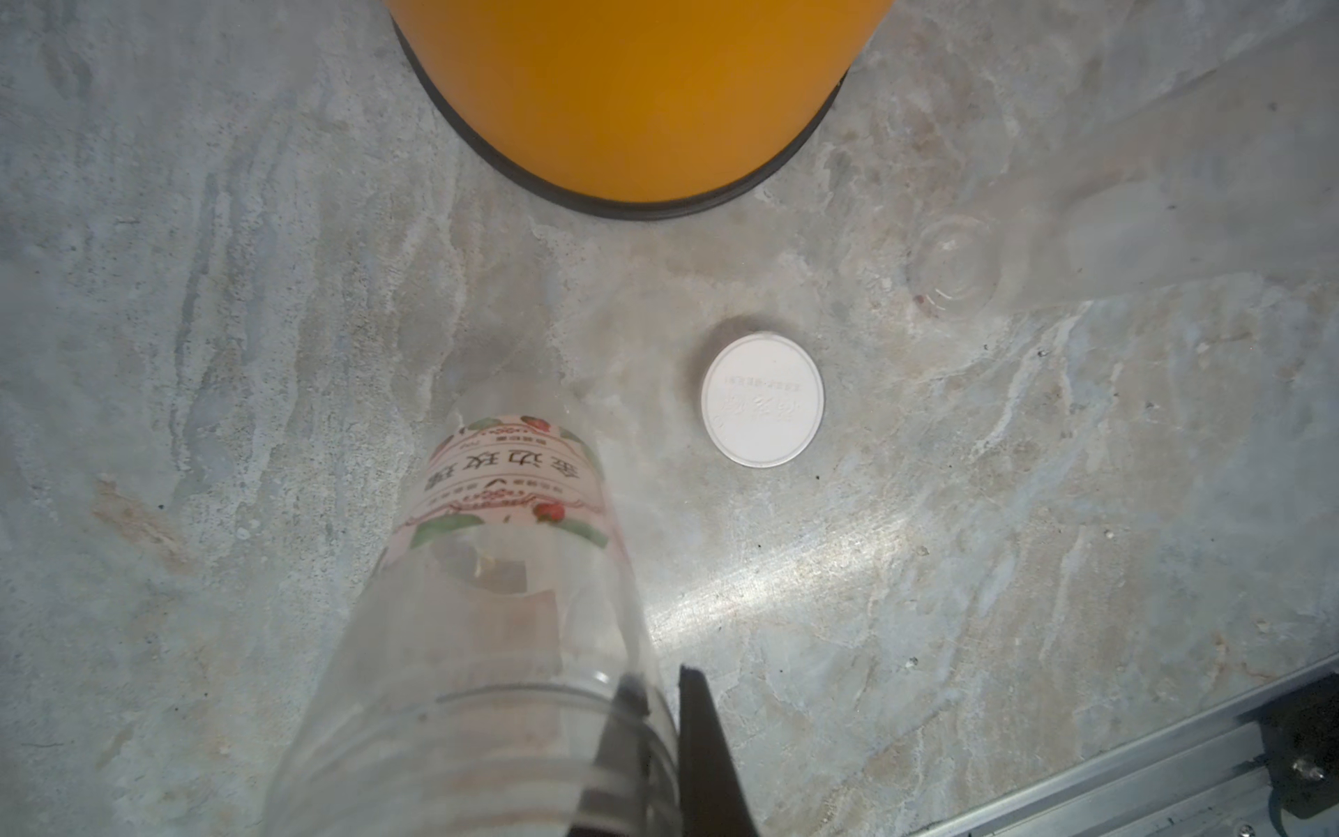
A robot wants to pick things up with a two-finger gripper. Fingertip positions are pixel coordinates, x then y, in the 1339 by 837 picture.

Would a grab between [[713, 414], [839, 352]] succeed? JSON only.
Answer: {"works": false, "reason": "finger_hits_object"}

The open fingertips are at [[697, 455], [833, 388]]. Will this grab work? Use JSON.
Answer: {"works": true}

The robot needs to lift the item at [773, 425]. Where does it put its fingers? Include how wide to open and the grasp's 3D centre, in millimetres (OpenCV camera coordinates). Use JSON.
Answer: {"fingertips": [[746, 485], [769, 312]], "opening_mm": 84, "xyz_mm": [51, -13, 244]}

